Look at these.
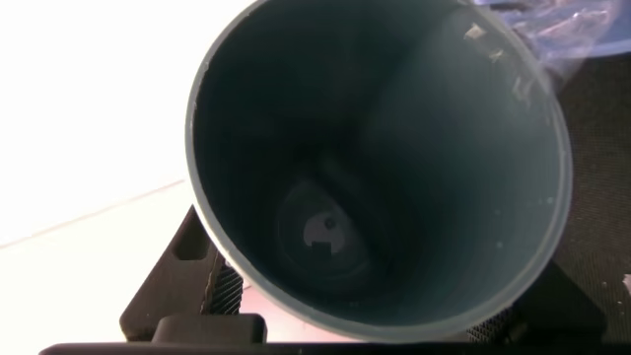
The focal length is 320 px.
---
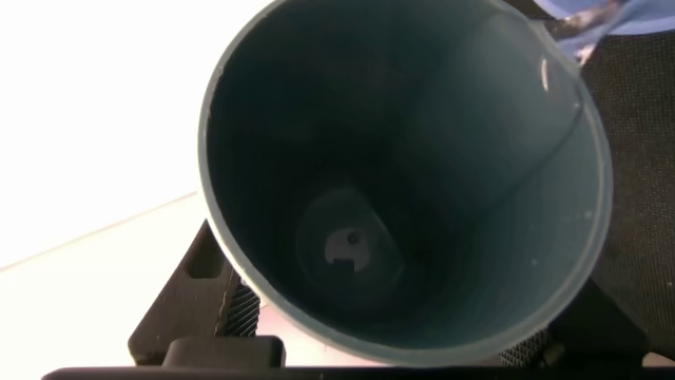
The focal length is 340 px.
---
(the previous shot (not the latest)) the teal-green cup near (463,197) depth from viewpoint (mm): 91
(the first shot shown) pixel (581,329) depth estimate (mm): 67
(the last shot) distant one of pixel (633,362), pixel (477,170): pixel (477,170)
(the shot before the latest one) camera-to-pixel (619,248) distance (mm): 184
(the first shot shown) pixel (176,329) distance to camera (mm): 64
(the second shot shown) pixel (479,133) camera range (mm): 92
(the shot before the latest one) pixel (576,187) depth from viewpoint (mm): 194
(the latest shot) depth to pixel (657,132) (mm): 173
